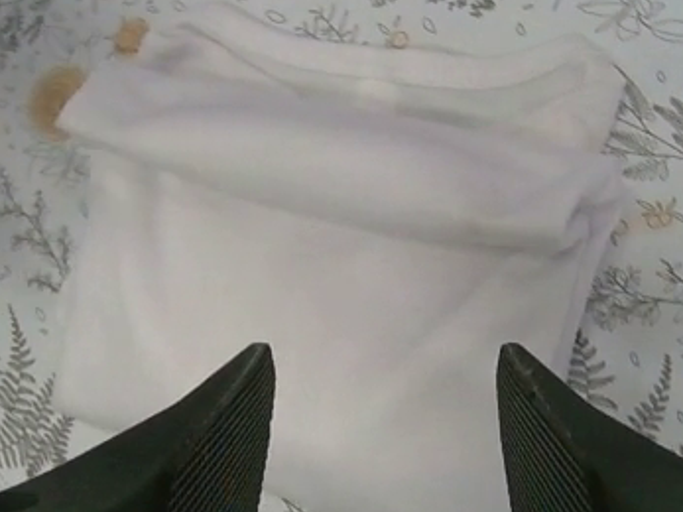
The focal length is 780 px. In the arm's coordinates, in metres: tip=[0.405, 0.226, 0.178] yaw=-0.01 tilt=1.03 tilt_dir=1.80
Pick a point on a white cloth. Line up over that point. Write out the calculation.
White cloth: pixel (382, 213)
Where the gripper would land: (542, 353)
Gap right in the picture: about -0.047 m
Gap up in the picture: about 0.050 m
Picture right, in the arm's axes = (cos(yaw), sin(yaw)) = (cos(-0.01), sin(-0.01)) = (1.000, -0.010)
Picture up, in the arm's axes = (-sin(yaw), cos(yaw)) = (0.010, 1.000)
Move = gap right * picture right + gap up * picture up = -0.047 * (1.000, -0.010) + 0.050 * (0.010, 1.000) = (-0.046, 0.050) m
Target = tip + move = (0.405, 0.226) + (-0.046, 0.050) = (0.359, 0.276) m
Length of the move = sqrt((-0.046)^2 + 0.050^2) = 0.068 m
Lined up to begin with (within 0.02 m)? 0.068 >= 0.02, so no
